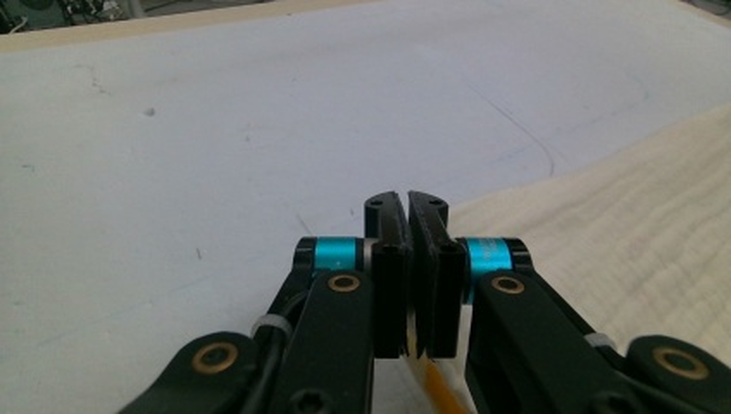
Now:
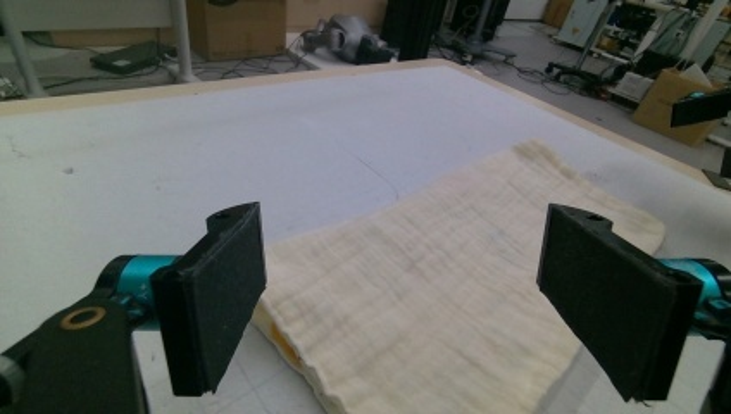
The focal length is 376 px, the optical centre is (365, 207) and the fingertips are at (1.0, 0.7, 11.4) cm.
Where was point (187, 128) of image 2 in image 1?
[280, 59]
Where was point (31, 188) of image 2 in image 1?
[110, 134]
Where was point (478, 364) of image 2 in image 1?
out of view
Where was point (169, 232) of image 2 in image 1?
[262, 200]
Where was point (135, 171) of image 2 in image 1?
[221, 115]
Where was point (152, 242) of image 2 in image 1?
[241, 214]
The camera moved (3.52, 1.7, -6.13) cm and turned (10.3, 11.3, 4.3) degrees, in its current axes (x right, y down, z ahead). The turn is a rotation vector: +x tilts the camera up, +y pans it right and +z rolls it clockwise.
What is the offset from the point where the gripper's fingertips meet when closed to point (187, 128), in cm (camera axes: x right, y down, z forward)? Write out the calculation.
Match in image 1: (280, 59)
Lens distortion: small
With the camera's turn undone = (280, 59) rotated by (-10.3, -11.3, -4.3) degrees = (195, 135)
Disparity in x = 195 - 187 = 8 px, too small to triangulate
Depth by eye ~ 31.0 cm
Right of the camera ~ -14.9 cm
Down from the camera ~ -6.5 cm
Offset = (right, down, depth) - fingertips = (-14.9, -6.5, 31.0) - (1.0, 0.7, 11.4) = (-15.9, -7.2, 19.6) cm
Would the fingertips close on that exact spot? no
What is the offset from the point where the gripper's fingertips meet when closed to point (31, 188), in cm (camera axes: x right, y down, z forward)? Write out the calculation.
Match in image 1: (110, 134)
Lens distortion: small
With the camera's turn undone = (110, 134) rotated by (-10.3, -11.3, -4.3) degrees = (-14, 221)
Disparity in x = -14 - 31 = -45 px
Pixels from centre = -14 - 365 = -379 px
Depth = (focal length * move right - pixels from centre * move ahead) / disparity = (376 * 3.52 - (-379) * (-6.13)) / (-45) = (1323.52 - 2323.27) / (-45) = -999.75 / (-45) = 22.2 cm
Right of the camera ~ -20.0 cm
Down from the camera ~ -1.1 cm
Offset = (right, down, depth) - fingertips = (-20.0, -1.1, 22.2) - (1.0, 0.7, 11.4) = (-21.0, -1.8, 10.8) cm
Would the fingertips close on that exact spot? no
